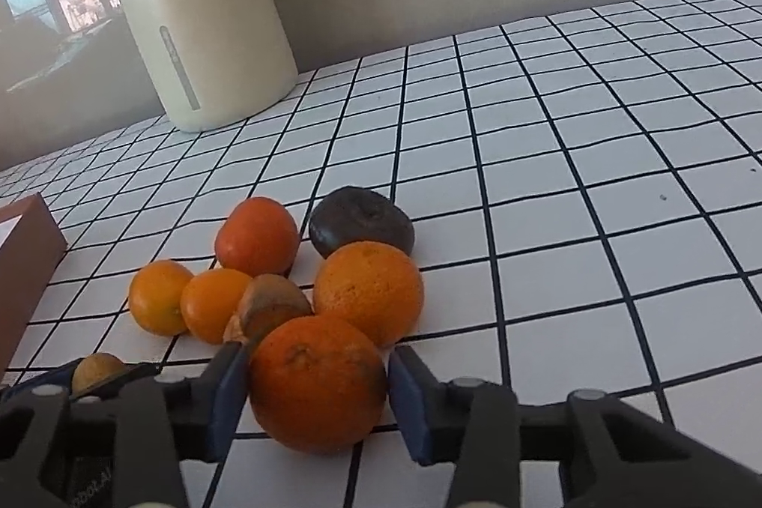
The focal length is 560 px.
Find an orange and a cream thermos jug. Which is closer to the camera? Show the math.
Orange: pixel (318, 378), depth: about 12.6 cm
Cream thermos jug: pixel (197, 3), depth: about 43.4 cm
Compare the depths: 12.6 < 43.4
Answer: orange
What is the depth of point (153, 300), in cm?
23.4
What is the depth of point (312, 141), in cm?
39.0
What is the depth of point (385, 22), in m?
0.54
